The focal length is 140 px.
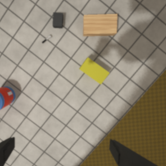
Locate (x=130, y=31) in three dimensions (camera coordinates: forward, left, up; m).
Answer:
(0.419, -0.130, 0.146)

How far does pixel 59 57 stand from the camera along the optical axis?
1.360 feet

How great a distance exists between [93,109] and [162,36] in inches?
11.15

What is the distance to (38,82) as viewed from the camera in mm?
419

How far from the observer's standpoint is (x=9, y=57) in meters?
0.40

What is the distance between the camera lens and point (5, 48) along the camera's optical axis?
1.313 ft

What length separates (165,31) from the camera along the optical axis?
0.43 meters

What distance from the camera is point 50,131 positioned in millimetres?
440

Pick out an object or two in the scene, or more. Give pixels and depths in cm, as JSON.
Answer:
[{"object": "bolt", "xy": [47, 39], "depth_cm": 39.9}, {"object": "block", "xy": [94, 70], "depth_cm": 38.7}]

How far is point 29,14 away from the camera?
39.4cm

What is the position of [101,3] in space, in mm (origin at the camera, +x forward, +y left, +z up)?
(405, -49, 221)

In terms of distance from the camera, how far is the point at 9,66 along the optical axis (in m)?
0.41
